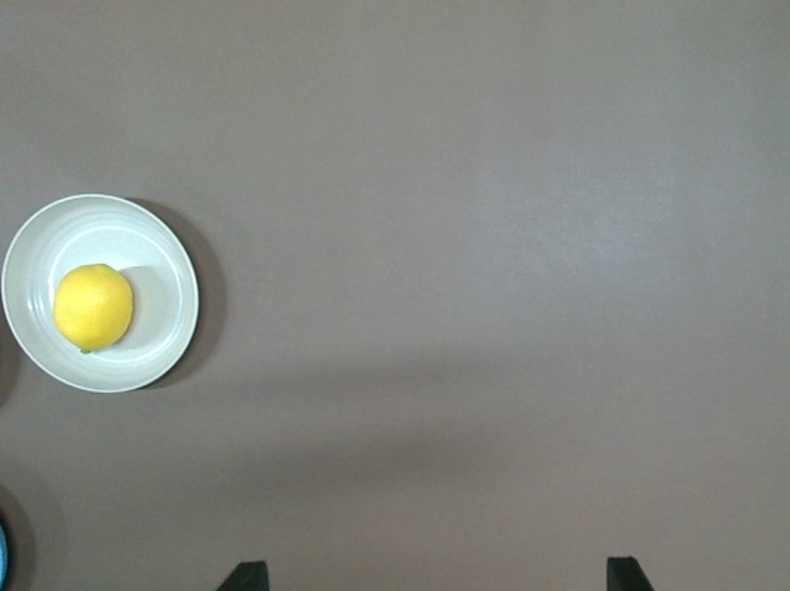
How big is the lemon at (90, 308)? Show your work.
Physical size ≈ 7.5 cm
Opposite edges: (63, 336), (122, 277)
Apparent size = √((122 - 63)² + (336 - 277)²) = 83 px
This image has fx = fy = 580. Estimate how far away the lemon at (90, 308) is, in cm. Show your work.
Distance = focal length · physical size / apparent size = 580 · 7.5 / 83 = 52.4 cm
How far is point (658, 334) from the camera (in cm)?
58.5
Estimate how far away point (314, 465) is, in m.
0.61
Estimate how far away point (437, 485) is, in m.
0.61
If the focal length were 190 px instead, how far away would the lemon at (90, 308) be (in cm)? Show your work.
Distance = focal length · physical size / apparent size = 190 · 7.5 / 83 = 17.2 cm
